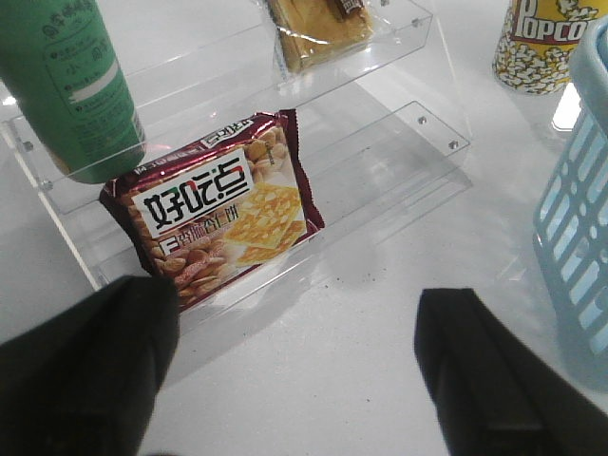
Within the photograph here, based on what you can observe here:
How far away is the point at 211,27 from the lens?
63.0 centimetres

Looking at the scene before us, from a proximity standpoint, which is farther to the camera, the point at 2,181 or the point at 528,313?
the point at 2,181

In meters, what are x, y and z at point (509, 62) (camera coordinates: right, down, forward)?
(0.232, -0.164, 0.531)

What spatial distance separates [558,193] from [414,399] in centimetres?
19.3

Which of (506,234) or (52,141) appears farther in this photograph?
(506,234)

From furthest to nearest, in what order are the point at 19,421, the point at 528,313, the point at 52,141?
the point at 528,313, the point at 52,141, the point at 19,421

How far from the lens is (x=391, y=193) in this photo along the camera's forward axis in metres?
0.458

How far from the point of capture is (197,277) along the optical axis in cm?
34.9

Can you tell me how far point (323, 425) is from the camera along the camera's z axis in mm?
330

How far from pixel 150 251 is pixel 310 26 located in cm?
20.8

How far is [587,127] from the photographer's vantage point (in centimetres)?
31.5

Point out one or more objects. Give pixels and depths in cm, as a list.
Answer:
- bread (313, 28): 36.5 cm
- brown-and-white snack packet (214, 214): 33.1 cm
- green bottle (71, 85): 27.0 cm

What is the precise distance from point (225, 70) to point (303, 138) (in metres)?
0.148

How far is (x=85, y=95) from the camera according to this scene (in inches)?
10.95

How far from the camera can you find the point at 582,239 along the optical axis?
0.333 meters

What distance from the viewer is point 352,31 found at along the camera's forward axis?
0.371 m

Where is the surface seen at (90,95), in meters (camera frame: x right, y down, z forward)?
(-0.128, -0.067, 0.280)

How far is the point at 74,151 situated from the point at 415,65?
42.3 centimetres
